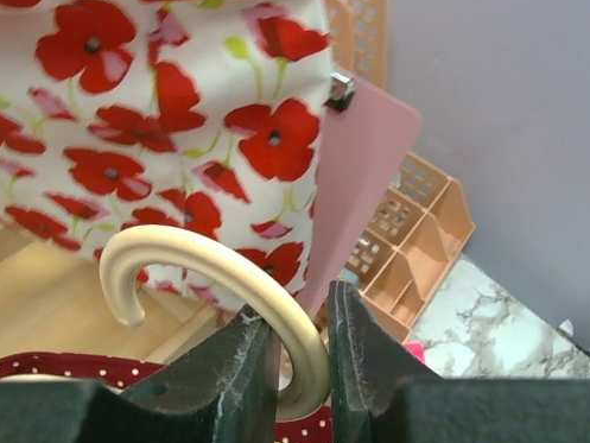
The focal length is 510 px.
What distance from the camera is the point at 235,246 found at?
36.0 centimetres

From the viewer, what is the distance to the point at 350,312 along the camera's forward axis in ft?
0.372

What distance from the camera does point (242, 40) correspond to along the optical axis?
9.94 inches

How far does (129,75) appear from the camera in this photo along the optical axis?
278 mm

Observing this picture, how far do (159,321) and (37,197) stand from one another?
195mm

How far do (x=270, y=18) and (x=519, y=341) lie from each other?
0.562 m

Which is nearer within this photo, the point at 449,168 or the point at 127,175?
the point at 127,175

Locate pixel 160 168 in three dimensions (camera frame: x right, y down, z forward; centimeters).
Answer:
(-8.7, -3.5, 34.3)

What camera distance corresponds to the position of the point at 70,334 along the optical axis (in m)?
0.532

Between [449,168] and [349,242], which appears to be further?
[449,168]

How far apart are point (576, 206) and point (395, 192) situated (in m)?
0.228

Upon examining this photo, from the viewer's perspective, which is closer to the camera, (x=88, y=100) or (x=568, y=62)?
(x=88, y=100)

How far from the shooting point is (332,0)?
1.802 ft

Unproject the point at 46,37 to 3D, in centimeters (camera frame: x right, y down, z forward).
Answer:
(-12.5, -9.3, 26.9)

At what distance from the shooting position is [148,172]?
0.352 m

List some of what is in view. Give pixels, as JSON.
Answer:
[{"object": "hanger", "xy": [183, 250]}]

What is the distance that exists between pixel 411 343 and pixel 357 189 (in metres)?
0.258

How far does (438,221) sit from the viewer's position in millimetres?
697
